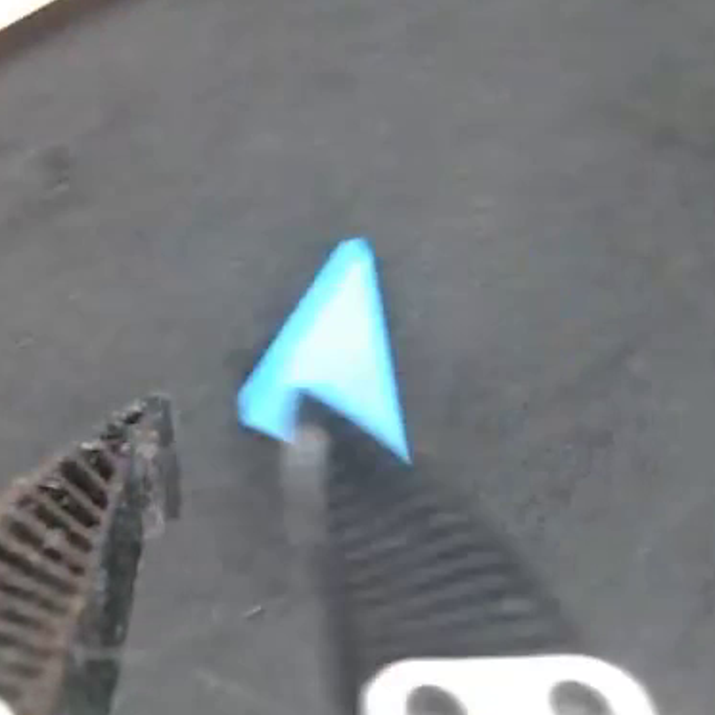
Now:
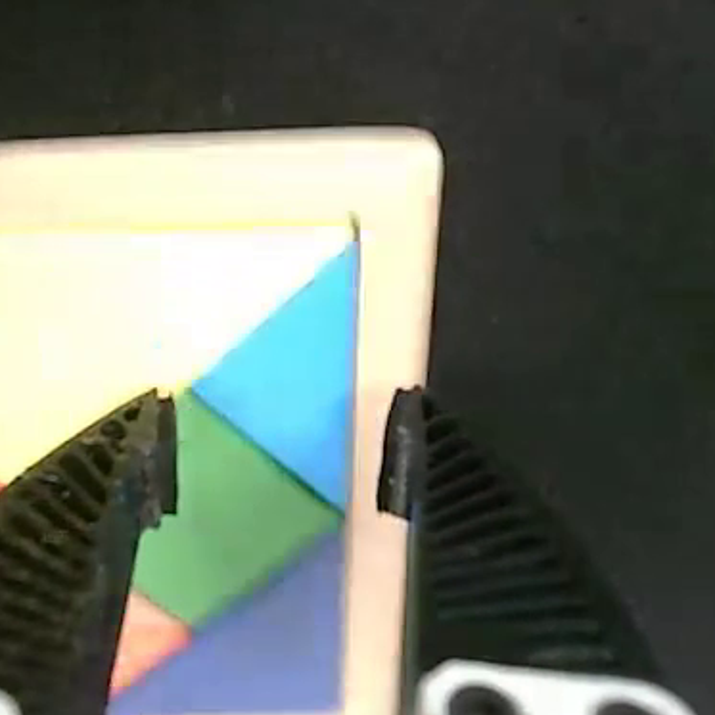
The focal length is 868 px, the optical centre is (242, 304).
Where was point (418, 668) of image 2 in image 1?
on the gripper
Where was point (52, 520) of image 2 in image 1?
on the gripper
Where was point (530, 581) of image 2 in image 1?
on the gripper
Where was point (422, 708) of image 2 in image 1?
on the gripper
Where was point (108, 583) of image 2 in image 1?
on the gripper
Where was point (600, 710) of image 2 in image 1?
on the gripper
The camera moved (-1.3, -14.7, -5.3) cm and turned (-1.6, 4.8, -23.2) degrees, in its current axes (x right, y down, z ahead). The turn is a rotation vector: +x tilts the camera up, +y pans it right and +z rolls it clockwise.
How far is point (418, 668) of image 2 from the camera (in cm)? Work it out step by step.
In image 1: it moves with the camera, so can't triangulate
Estimated depth ≈ 8.3 cm
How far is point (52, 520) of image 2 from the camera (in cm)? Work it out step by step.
In image 1: it moves with the camera, so can't triangulate
Estimated depth ≈ 10.4 cm
